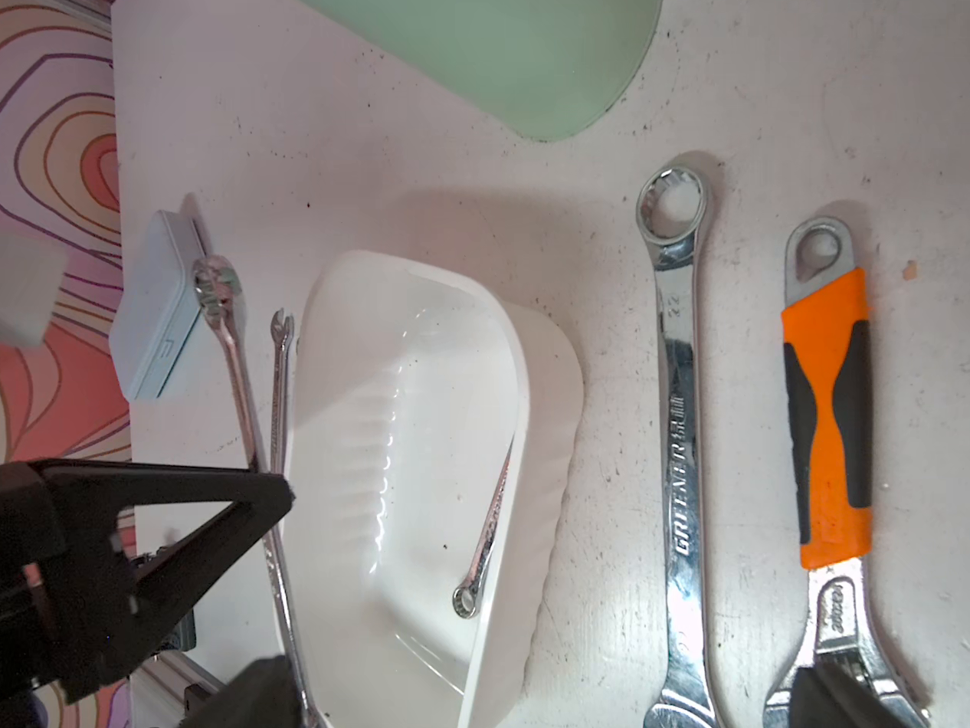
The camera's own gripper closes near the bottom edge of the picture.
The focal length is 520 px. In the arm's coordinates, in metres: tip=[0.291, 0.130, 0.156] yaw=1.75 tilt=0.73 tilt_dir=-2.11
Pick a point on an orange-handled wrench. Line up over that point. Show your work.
Orange-handled wrench: at (827, 418)
Going straight down, the gripper lands at: (757, 526)
Gap right in the image ≈ 0.027 m
Gap up in the image ≈ 0.044 m
Image right, in the arm's axes = (cos(yaw), sin(yaw)) = (cos(1.75), sin(1.75)) = (-0.178, 0.984)
Image up, in the arm's axes = (-sin(yaw), cos(yaw)) = (-0.984, -0.178)
Move = gap right * image right + gap up * image up = 0.027 * (-0.178, 0.984) + 0.044 * (-0.984, -0.178) = (-0.048, 0.019) m
New position = tip + move = (0.291, 0.130) + (-0.048, 0.019) = (0.243, 0.149) m
Distance to move = sqrt((-0.048)^2 + 0.019^2) = 0.052 m
Lined up before the move (within 0.02 m)? 0.052 >= 0.02, so no
